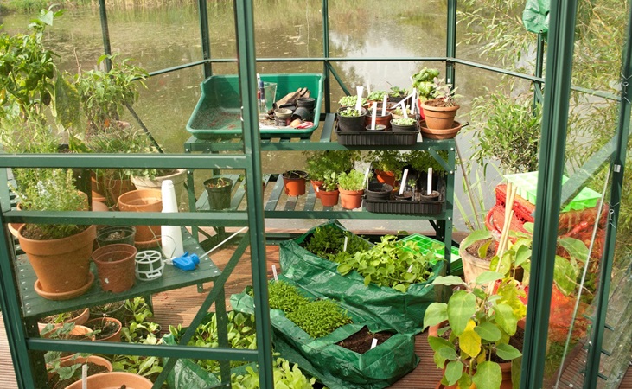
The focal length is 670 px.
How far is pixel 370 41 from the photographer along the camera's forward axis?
200 inches

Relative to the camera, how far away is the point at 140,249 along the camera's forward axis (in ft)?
7.73

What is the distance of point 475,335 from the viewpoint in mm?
2904

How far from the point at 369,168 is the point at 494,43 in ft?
5.16

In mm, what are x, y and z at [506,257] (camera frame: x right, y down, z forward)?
(917, 302, 3254)

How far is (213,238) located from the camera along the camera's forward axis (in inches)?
93.3

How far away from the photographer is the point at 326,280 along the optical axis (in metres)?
4.08

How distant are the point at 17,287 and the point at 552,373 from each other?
1957mm

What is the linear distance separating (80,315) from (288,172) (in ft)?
8.61

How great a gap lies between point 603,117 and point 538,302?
2.37 feet

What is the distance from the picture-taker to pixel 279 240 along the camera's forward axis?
5.16 meters

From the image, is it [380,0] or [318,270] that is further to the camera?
[380,0]

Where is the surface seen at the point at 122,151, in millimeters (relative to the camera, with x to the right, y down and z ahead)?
(-647, -143, 2254)

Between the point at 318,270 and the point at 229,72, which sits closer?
the point at 229,72

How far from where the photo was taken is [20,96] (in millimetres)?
2205

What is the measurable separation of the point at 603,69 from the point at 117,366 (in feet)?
6.78

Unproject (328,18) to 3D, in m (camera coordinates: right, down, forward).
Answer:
(0.09, -1.29, 4.95)

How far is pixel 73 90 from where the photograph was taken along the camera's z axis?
7.29ft

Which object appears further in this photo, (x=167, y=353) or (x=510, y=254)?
(x=510, y=254)

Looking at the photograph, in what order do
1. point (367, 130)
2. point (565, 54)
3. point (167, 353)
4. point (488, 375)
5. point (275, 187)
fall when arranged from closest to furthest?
point (565, 54), point (167, 353), point (488, 375), point (367, 130), point (275, 187)

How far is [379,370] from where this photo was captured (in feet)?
11.1

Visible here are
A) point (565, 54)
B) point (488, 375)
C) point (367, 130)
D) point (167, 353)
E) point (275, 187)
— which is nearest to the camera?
point (565, 54)

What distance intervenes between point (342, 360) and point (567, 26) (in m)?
2.02
